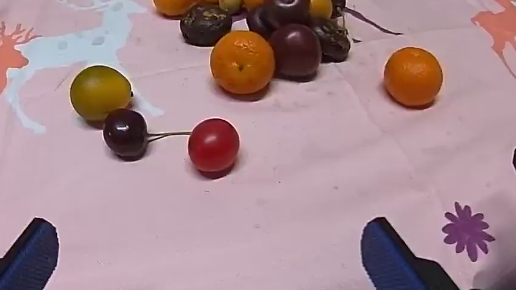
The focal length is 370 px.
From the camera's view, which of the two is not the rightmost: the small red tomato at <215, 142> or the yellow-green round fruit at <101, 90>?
the yellow-green round fruit
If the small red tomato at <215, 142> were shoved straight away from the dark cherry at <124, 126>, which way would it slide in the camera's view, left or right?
right
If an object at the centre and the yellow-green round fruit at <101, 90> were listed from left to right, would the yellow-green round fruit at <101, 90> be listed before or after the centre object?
before
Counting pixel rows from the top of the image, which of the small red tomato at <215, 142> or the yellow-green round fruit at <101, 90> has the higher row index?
the small red tomato
